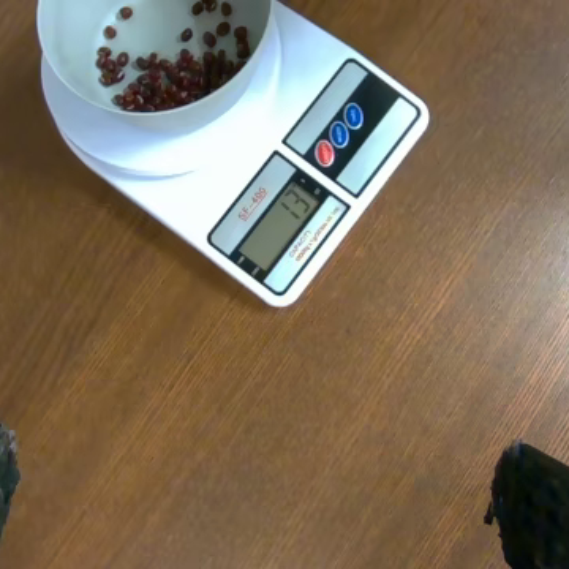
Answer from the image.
<question>Given the wrist camera frame, should the end effector be moved up or down to point directly at the blue MODE button seen at [351, 113]?</question>
<answer>up</answer>
<question>Is the scale seen at [260, 184] less than 0.1 metres from where the fingers end?</question>
<answer>nope</answer>
<question>Project the fingertip-to-blue MODE button seen at [351, 113] vector onto the approach axis: how long is it, in meters?</question>
<answer>0.250 metres</answer>
<question>Do you need to move left to be aligned with the blue MODE button seen at [351, 113]?</question>
<answer>nope</answer>
